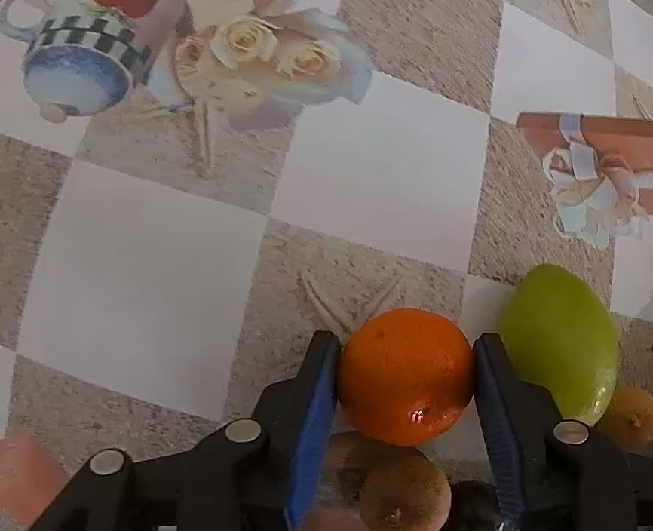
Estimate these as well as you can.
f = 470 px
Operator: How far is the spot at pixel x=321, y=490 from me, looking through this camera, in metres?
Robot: It's about 0.129 metres away.
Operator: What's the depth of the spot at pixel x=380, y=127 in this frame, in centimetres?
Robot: 14.9 centimetres.
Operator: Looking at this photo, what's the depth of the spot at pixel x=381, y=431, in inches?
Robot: It's roughly 4.6 inches from the lens.
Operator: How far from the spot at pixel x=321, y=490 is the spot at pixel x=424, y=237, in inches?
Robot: Somewhere around 3.4 inches.
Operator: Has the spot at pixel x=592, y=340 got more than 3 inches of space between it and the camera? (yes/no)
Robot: Yes.
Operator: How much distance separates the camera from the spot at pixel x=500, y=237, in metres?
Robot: Estimated at 0.153 metres.
